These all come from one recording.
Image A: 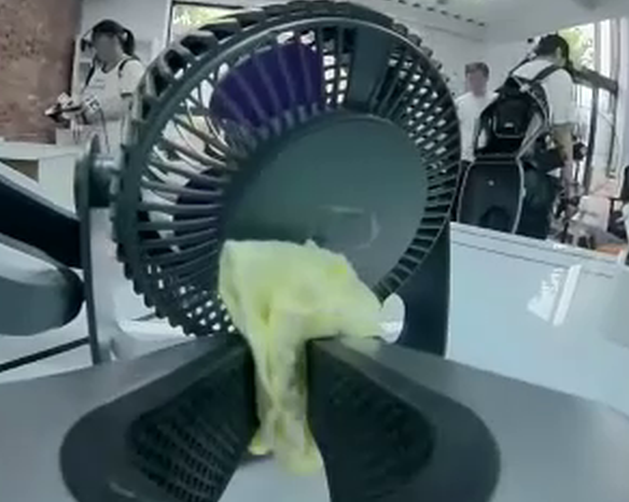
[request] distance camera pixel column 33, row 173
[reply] The depth of pixel column 33, row 173 is 1.08 meters.
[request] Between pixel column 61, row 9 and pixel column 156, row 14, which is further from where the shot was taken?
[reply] Of the two, pixel column 156, row 14 and pixel column 61, row 9, the farther is pixel column 156, row 14.
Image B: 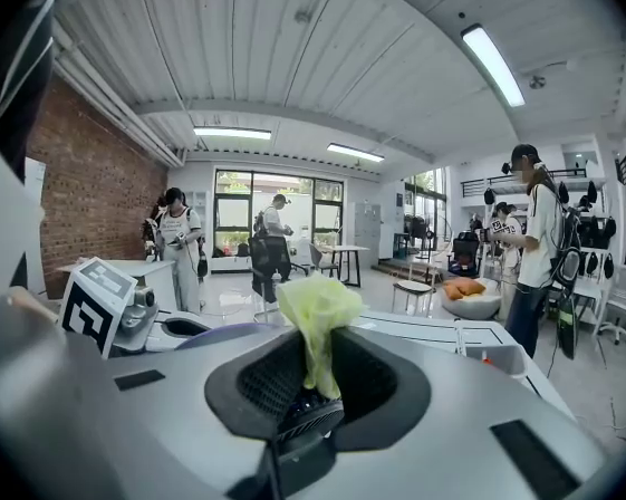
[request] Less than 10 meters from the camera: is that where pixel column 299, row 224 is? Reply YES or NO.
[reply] YES
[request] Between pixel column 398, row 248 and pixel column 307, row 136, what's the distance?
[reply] Measured in 3D, the distance from pixel column 398, row 248 to pixel column 307, row 136 is 4.00 meters.
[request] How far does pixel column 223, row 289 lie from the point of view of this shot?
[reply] The camera is separated from pixel column 223, row 289 by 2.93 meters.
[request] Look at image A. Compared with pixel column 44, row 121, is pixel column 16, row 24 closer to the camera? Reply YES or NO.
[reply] YES
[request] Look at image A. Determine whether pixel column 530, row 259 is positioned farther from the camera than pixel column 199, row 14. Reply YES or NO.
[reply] NO
